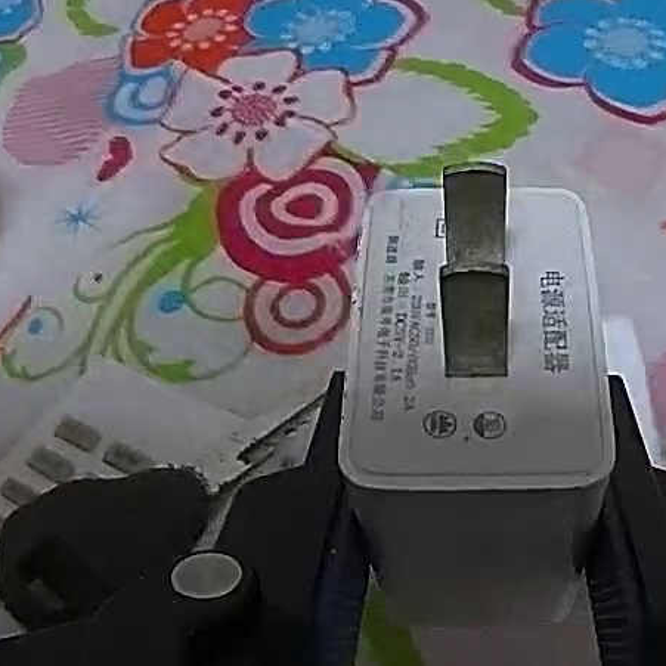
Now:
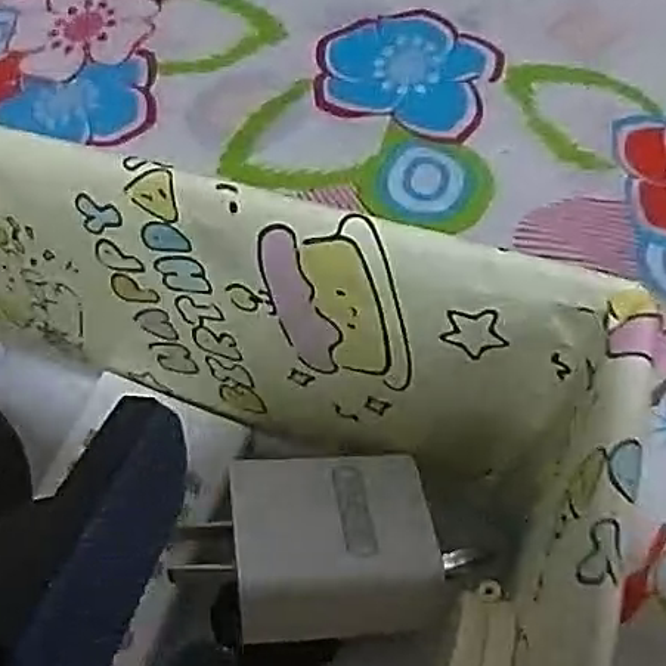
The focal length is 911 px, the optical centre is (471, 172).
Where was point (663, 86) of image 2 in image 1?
out of view
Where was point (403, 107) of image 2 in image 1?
out of view
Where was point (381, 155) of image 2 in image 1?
out of view
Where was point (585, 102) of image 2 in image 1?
out of view
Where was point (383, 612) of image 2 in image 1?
out of view
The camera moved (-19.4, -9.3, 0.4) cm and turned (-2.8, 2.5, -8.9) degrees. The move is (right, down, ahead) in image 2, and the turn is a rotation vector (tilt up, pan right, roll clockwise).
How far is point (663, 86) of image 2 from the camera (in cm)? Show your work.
Match in image 1: out of view, so can't triangulate
Depth by eye ~ 36.7 cm
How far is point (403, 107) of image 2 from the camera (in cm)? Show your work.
Match in image 1: out of view, so can't triangulate
Depth by eye ~ 34.8 cm
